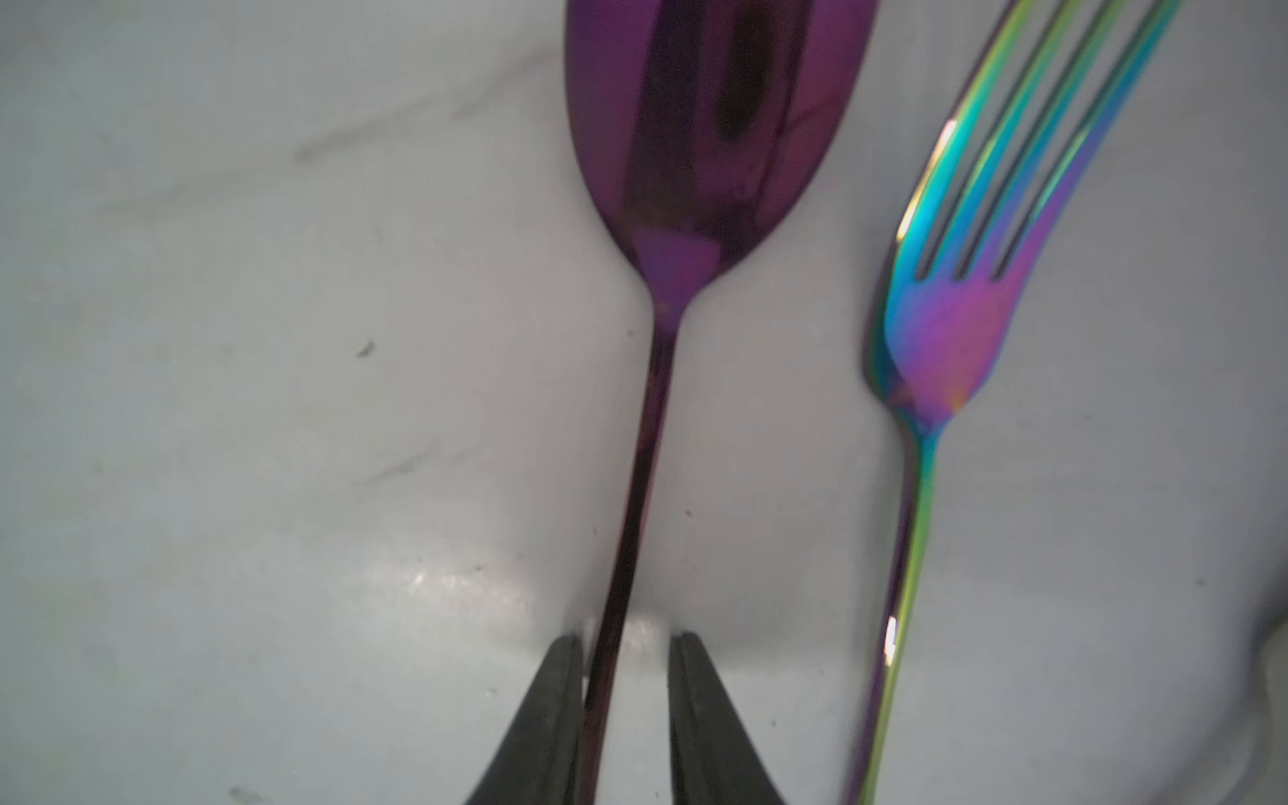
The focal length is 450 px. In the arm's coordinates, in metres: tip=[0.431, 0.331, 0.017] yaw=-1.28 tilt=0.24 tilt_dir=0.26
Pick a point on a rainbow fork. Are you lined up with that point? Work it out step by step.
Rainbow fork: at (959, 266)
Spot straight below the gripper: (635, 660)
Offset right in the image ≈ 0.052 m
Offset up in the image ≈ 0.074 m
Image right, in the arm's axes = (cos(yaw), sin(yaw)) = (cos(-1.28), sin(-1.28)) = (0.287, -0.958)
Image up, in the arm's axes = (-sin(yaw), cos(yaw)) = (0.958, 0.287)
Move = offset right · image right + offset up · image up = 0.052 · (0.287, -0.958) + 0.074 · (0.958, 0.287) = (0.086, -0.029) m
Goal = tip + move = (0.431, 0.331) + (0.086, -0.029) = (0.517, 0.302) m
Length of the move = √(0.086² + (-0.029)²) = 0.091 m
Lined up (within 0.02 m)? 0.091 ≥ 0.02, so no
